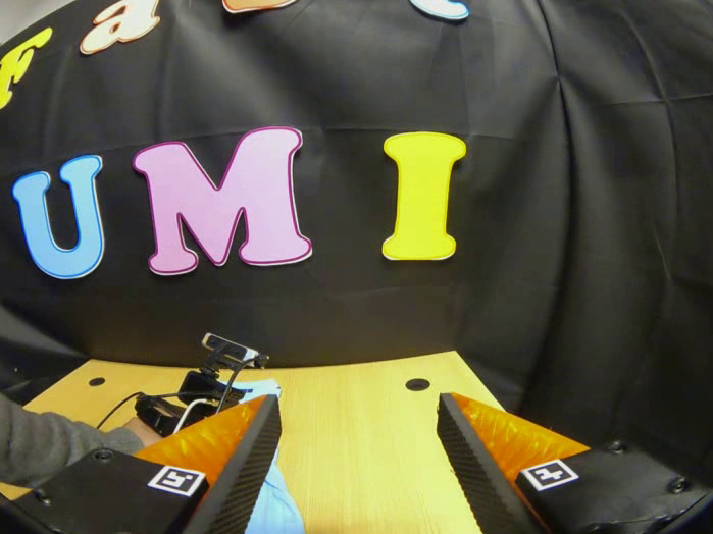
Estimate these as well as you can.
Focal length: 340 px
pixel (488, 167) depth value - 63.6 cm
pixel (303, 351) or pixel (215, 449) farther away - pixel (303, 351)
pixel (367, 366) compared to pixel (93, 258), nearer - pixel (93, 258)
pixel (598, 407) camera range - 57.0 cm
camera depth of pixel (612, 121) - 50.0 cm
